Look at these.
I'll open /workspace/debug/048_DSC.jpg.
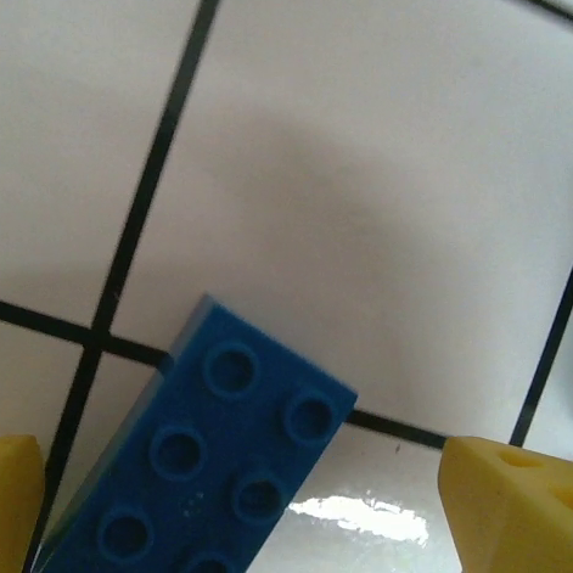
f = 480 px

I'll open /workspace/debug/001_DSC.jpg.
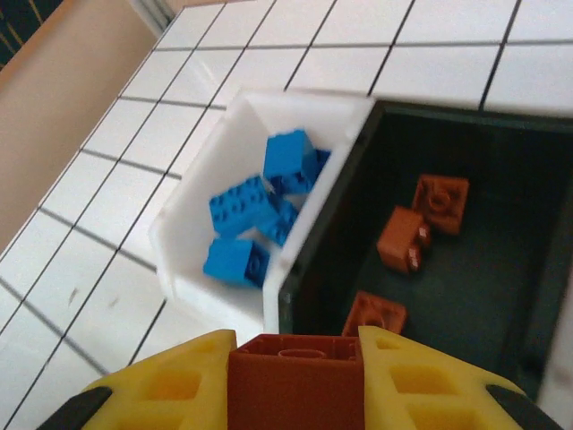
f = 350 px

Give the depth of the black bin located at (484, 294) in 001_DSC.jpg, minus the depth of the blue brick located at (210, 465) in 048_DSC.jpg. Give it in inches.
5.3in.
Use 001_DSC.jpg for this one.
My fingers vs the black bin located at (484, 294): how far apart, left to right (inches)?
4.8in to the right.
